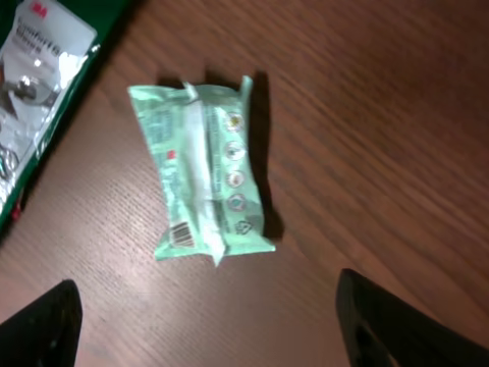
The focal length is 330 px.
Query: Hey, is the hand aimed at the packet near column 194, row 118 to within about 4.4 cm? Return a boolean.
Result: true
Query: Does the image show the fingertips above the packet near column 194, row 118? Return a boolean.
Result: false
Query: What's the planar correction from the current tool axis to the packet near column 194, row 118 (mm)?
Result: left by 5 mm and up by 21 mm
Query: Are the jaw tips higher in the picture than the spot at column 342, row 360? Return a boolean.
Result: true
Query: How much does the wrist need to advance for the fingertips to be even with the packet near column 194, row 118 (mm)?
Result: 132 mm
